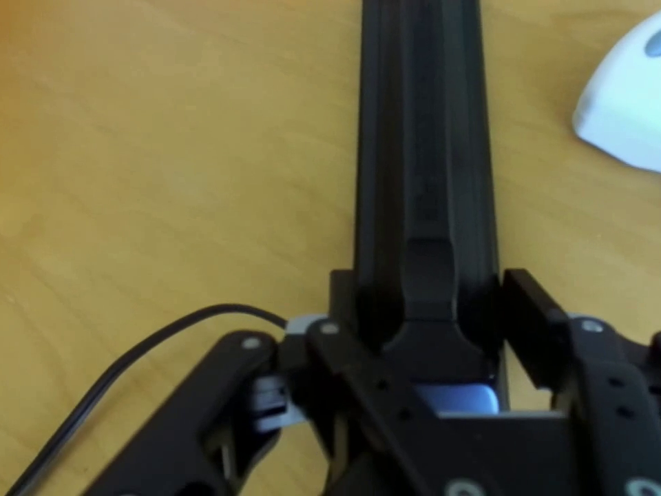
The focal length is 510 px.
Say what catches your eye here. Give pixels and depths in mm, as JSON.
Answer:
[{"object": "remote", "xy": [427, 159], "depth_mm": 153}]

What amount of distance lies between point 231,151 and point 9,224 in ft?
0.312

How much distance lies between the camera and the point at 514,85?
0.206 m

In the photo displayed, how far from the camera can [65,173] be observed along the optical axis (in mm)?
213

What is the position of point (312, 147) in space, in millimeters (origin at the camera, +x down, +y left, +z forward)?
(-41, 7, 206)

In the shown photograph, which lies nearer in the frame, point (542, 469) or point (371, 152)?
point (542, 469)

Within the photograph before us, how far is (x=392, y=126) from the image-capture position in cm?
16.1

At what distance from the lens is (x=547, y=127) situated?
0.647 ft

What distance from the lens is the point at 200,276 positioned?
0.191 m

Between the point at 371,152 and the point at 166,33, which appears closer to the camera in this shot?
the point at 371,152

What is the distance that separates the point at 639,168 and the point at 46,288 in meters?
0.229

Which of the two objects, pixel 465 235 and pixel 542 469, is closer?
pixel 542 469

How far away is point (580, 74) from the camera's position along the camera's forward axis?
204 millimetres

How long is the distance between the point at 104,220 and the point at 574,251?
0.589 feet

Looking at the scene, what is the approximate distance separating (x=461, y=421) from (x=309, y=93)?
15.9 cm

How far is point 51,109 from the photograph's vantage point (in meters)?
0.226

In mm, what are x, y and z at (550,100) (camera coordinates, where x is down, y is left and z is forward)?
(-59, -88, 201)

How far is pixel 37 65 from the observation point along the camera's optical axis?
23.6cm
